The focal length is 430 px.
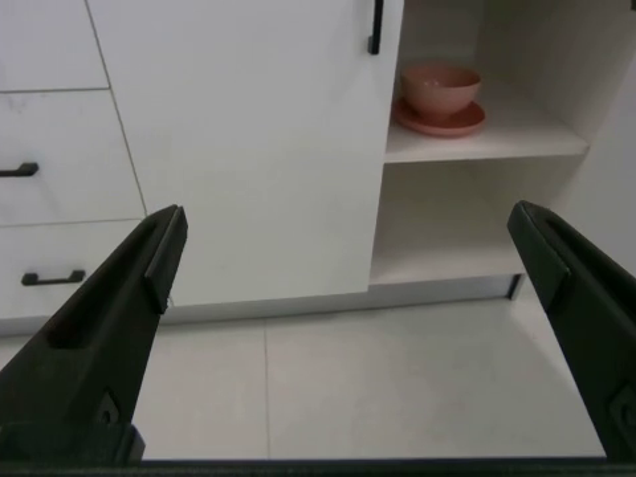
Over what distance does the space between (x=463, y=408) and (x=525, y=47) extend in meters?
0.732

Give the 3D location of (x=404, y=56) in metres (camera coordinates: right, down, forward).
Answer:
(0.214, -0.445, 1.067)

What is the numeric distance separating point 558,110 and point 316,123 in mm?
492

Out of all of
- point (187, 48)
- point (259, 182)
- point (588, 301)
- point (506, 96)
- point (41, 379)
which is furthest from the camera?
point (506, 96)

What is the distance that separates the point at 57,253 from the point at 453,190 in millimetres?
857

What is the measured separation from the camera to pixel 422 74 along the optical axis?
0.859 metres

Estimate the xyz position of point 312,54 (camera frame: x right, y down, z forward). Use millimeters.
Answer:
(-7, -247, 591)

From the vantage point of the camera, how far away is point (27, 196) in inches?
26.53

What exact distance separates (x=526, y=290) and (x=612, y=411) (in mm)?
1015

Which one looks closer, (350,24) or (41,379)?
(41,379)

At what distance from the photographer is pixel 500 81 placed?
96.4 centimetres

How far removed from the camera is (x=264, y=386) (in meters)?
0.822

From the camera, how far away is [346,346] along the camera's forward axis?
891 mm

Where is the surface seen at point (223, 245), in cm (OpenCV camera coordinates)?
(-16.6, 1.4, 76.7)

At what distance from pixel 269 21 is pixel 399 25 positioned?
17.1cm

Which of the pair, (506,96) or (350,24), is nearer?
(350,24)

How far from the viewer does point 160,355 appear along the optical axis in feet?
2.852

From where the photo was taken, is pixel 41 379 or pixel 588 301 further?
pixel 588 301

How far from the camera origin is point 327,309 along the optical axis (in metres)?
0.953

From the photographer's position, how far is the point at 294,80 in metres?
0.609

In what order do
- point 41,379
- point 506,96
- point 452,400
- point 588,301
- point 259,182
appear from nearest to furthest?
point 41,379 → point 588,301 → point 259,182 → point 452,400 → point 506,96

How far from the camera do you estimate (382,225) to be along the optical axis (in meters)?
0.982

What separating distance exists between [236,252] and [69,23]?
410 millimetres
